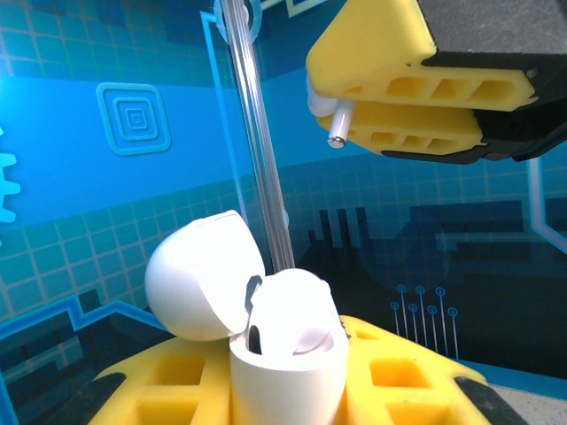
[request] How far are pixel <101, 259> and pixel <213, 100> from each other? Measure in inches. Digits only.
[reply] 15.0
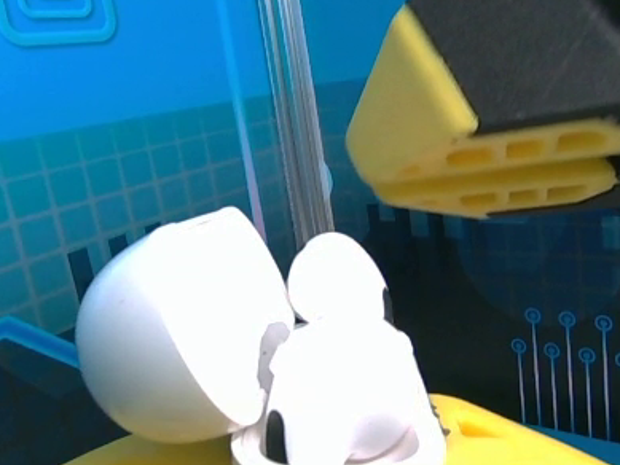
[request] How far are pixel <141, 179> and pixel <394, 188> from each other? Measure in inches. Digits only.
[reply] 19.6
